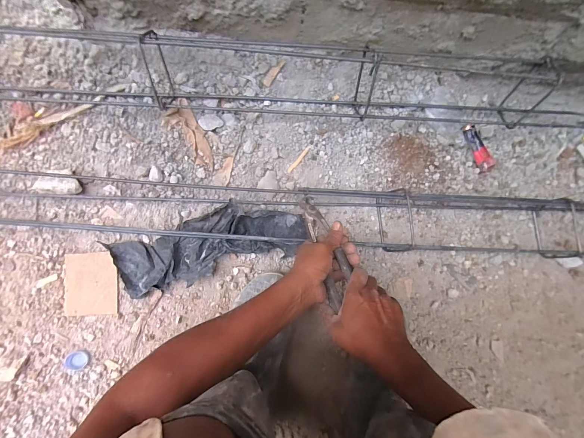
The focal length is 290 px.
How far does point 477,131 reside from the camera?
0.62 metres

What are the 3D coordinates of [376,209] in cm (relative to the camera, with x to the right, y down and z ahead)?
(17.2, -1.9, 58.3)

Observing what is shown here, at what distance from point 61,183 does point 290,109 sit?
0.43m

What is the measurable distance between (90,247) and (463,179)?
757mm

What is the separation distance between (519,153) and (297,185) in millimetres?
514

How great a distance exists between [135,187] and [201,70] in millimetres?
259

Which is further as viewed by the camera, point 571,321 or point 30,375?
point 571,321

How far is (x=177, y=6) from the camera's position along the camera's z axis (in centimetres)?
46.9

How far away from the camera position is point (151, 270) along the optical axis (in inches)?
20.14

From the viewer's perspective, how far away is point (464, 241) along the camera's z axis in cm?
58.9

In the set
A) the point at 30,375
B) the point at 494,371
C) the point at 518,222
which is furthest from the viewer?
the point at 518,222

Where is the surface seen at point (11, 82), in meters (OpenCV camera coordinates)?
(-0.518, -0.252, 0.527)

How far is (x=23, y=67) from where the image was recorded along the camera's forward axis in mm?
529

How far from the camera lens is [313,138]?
0.57m

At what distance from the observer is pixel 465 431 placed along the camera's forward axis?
0.553ft

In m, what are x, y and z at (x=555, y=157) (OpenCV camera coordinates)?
(0.600, -0.140, 0.652)

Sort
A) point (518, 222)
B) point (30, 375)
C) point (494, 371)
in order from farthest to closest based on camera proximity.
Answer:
1. point (518, 222)
2. point (494, 371)
3. point (30, 375)

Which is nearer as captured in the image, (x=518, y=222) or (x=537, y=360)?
(x=537, y=360)

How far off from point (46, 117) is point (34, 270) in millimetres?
277

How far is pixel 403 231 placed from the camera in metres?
0.58

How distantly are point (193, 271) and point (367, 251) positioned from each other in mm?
335

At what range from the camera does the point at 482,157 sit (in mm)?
605

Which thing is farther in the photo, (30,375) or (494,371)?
(494,371)
